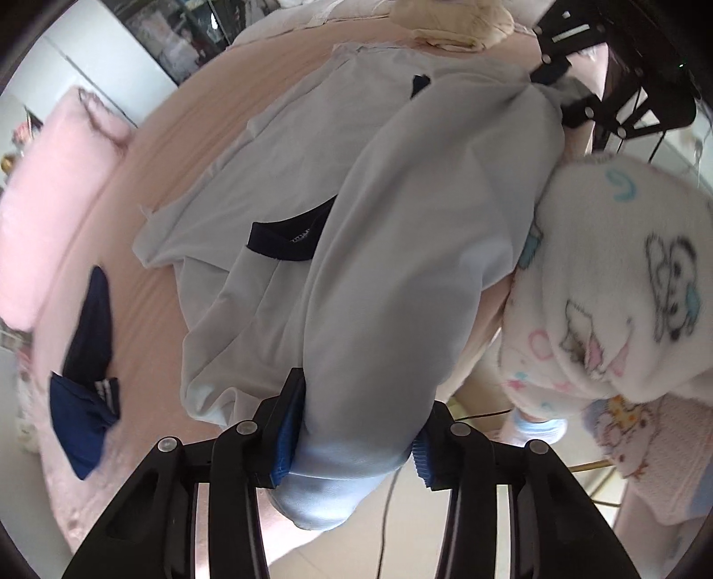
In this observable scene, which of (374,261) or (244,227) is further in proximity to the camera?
(244,227)

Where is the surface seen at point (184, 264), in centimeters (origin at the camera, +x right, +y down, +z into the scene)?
(-13.5, -3.1, 18.5)

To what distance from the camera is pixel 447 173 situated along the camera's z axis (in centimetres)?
10.1

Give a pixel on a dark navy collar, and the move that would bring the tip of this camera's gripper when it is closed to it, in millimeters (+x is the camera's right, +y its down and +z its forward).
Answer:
(285, 238), offset (-40, -73, 22)

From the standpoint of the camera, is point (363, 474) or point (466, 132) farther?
point (466, 132)

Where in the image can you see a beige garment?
(450, 17)

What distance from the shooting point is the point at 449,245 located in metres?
0.093

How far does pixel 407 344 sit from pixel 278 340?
7.4cm

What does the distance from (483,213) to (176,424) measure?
222 millimetres

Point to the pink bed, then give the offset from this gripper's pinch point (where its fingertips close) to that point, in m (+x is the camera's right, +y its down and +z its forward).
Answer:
(147, 187), offset (-0.325, -0.217, 0.179)

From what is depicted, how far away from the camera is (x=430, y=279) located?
0.092 meters

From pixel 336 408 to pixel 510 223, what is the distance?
10.4 centimetres

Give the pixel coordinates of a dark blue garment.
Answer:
(87,379)

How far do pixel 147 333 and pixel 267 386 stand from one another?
0.512 feet

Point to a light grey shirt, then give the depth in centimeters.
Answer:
[401, 249], 9.6 centimeters

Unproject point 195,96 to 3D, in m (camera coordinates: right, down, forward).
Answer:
(-0.401, -0.520, 0.452)

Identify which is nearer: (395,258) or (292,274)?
(395,258)

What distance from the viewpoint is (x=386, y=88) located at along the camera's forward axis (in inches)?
7.68

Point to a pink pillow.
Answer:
(48, 196)

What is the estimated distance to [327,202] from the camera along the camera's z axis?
0.519 ft

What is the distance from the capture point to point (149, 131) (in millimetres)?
497

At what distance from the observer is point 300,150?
19.3 centimetres

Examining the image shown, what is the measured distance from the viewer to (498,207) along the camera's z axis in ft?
0.323
